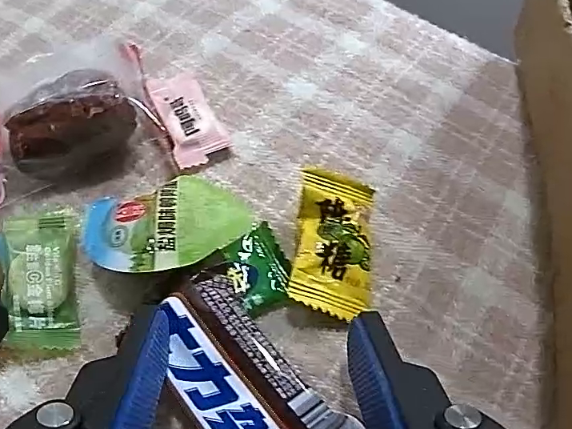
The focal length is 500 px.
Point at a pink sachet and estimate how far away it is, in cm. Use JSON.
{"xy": [185, 120], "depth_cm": 18.5}
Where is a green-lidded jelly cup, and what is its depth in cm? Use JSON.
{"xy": [171, 224], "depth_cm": 14.3}
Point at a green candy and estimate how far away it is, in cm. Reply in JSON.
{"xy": [41, 280], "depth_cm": 14.8}
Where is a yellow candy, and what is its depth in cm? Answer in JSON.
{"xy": [331, 244], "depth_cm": 14.7}
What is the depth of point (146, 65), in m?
0.210
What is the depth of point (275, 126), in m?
0.188
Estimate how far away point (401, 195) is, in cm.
16.9
